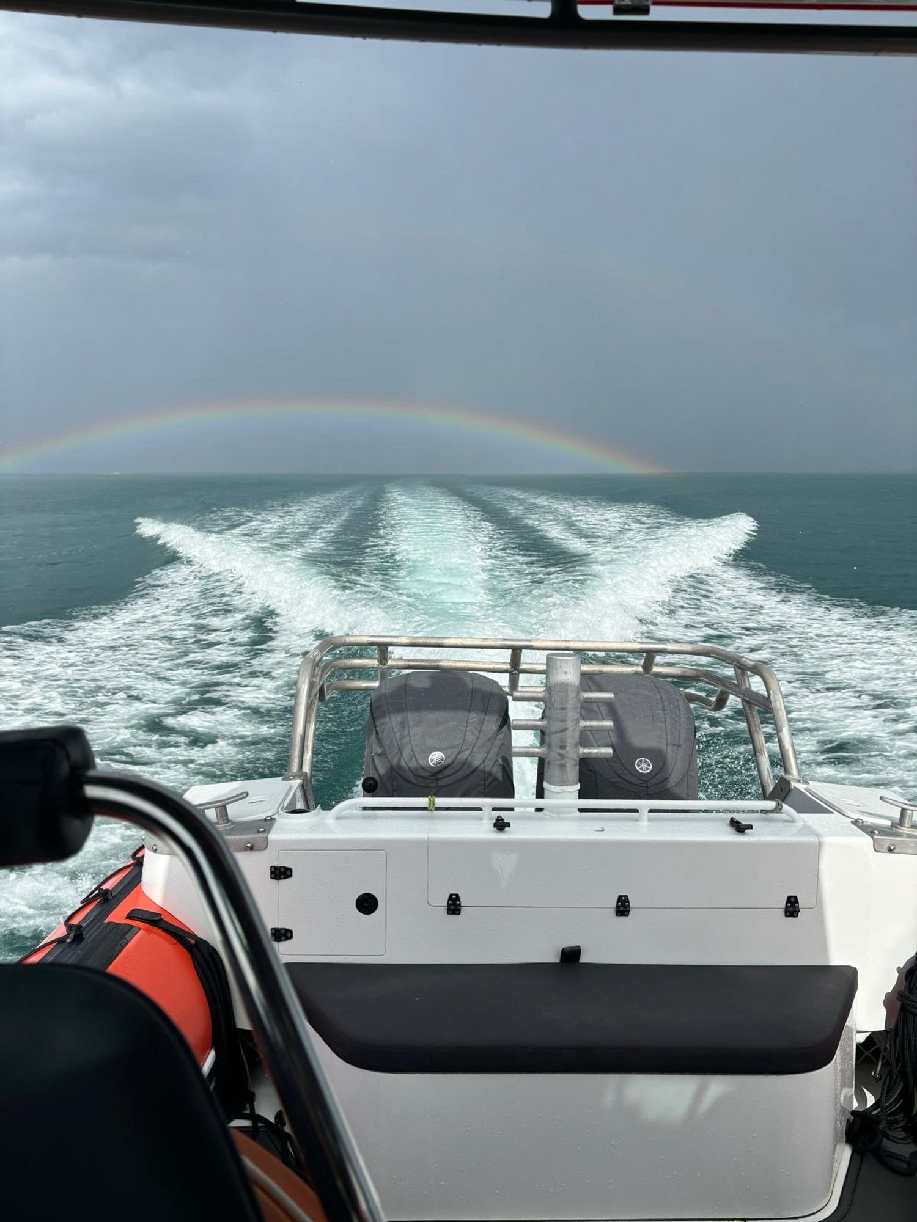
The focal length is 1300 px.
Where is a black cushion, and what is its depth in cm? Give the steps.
Pixel: (577, 1017)
Edge pixels: (303, 1007), (846, 1017)
Span in pixels = √((846 − 303)² + (1017 − 1007)²) = 543 px
Physical span ≈ 142.3 cm
Distance from the camera = focal length × physical span ÷ span in pixels = 1300 × 142.3 ÷ 543 = 340.7 cm
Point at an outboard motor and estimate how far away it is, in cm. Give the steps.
Pixel: (637, 740)
Edge pixels: (621, 674), (649, 797)
Span in pixels = √((649 − 621)² + (797 − 674)²) = 126 px
Physical span ≈ 40.9 cm
Distance from the camera = focal length × physical span ÷ span in pixels = 1300 × 40.9 ÷ 126 = 422.0 cm
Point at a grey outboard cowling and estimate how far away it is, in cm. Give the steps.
Pixel: (439, 737)
Edge pixels: (365, 737), (511, 737)
Span in pixels = 511 − 365 = 146 px
Physical span ≈ 47.6 cm
Distance from the camera = focal length × physical span ÷ span in pixels = 1300 × 47.6 ÷ 146 = 423.8 cm
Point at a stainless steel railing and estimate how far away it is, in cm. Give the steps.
Pixel: (513, 668)
Edge pixels: (297, 683), (781, 694)
Span in pixels = √((781 − 297)² + (694 − 683)²) = 484 px
Physical span ≈ 168.8 cm
Distance from the camera = focal length × physical span ÷ span in pixels = 1300 × 168.8 ÷ 484 = 453.4 cm
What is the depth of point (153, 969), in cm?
359.0
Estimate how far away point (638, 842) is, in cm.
361.8
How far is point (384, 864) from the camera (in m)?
3.637
